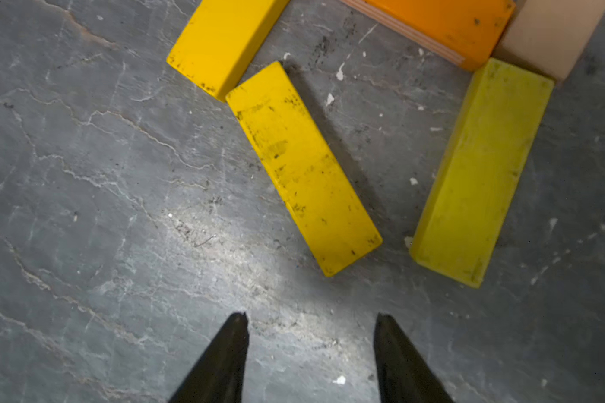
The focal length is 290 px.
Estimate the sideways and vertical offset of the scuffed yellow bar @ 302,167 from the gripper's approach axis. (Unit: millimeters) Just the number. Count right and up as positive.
(-7, 27)
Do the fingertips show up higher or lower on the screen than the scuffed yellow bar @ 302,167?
lower
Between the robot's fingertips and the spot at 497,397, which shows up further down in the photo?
the spot at 497,397
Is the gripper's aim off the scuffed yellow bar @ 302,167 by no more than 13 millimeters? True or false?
false
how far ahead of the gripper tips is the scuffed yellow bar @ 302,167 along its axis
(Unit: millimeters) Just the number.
53
